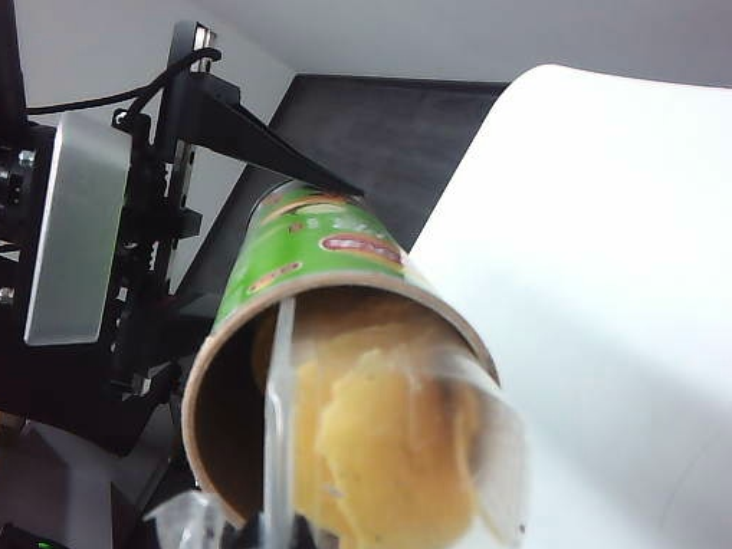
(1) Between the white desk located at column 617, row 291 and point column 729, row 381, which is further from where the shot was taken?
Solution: The white desk located at column 617, row 291
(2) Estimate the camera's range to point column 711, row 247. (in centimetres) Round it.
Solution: Approximately 38 cm
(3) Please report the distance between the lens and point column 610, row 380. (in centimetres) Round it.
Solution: Approximately 39 cm
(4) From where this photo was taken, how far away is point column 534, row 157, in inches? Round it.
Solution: Approximately 21 in
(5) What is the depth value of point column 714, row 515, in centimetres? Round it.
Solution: Approximately 31 cm
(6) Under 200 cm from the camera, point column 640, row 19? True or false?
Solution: True
